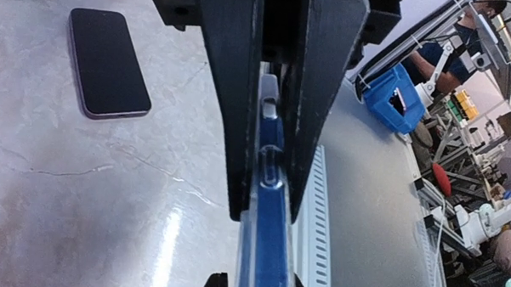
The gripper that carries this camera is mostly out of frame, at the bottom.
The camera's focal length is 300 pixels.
* **lateral gap from the jaws to the phone at <110, 79>:** left by 13.6 centimeters
* **the phone at <110, 79> depth:** 27.1 centimeters
